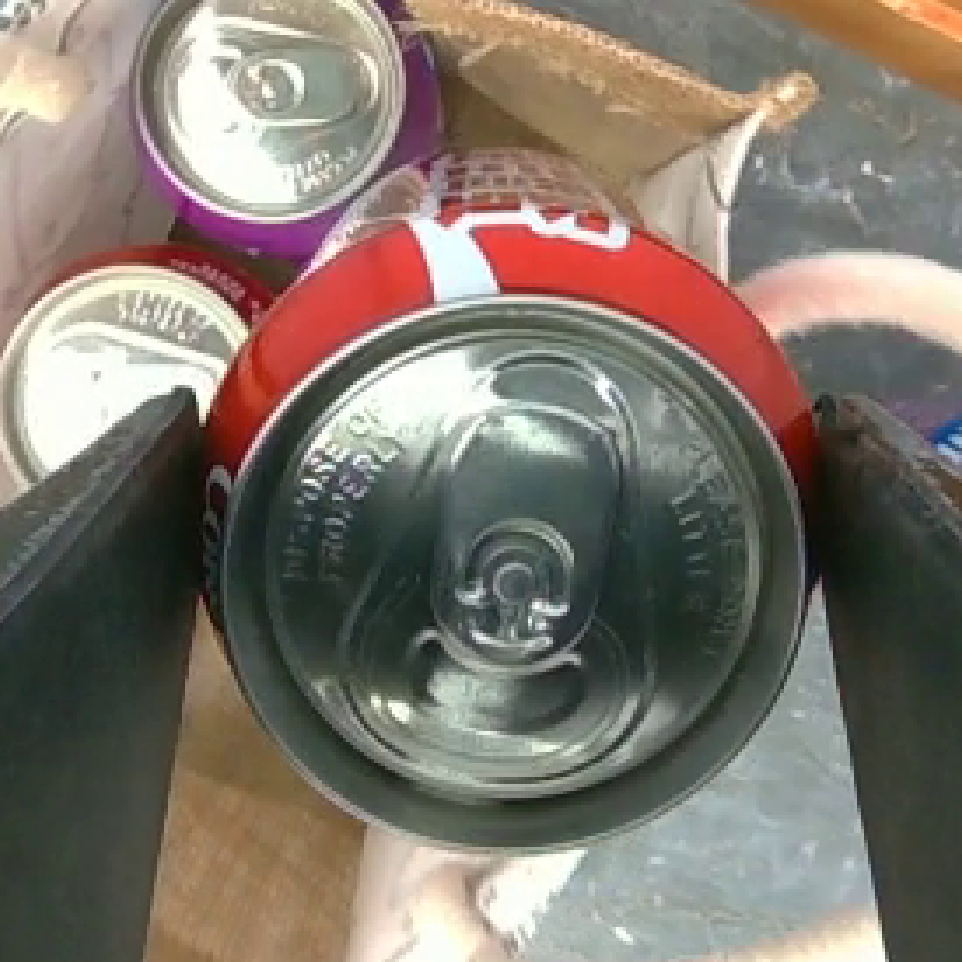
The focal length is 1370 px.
Q: I'm about to grab the Coke can located at (512, 446). How wide is it (centimeters)? Roughly is fine. Tell me briefly.
A: Best guess: 6 cm.
Q: Can you tell how far the purple soda can located at (278, 85) is from the camera (centimeters)? Roughly is fine. Tell me briefly.
A: Looks like 27 cm.
Q: If you stretched a string from the purple soda can located at (278, 85) straight to the Coke can located at (512, 446), how long would it be (centimeters)? Roughly is fine. Tell me briefly.
A: Roughly 17 cm in a straight line.
